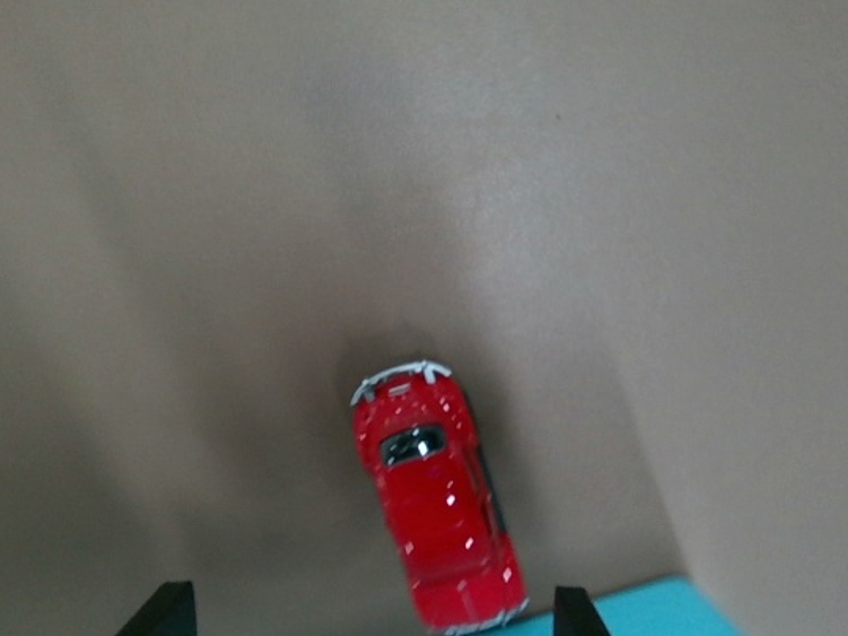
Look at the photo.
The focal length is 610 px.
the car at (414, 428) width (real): 4.2 cm.
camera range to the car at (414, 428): 21.8 cm.
